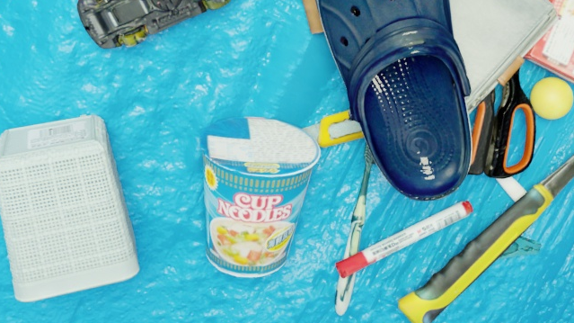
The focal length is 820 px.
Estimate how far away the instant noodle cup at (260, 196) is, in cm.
68.8
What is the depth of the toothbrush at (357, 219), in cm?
77.0
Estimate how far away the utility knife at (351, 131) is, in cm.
72.7
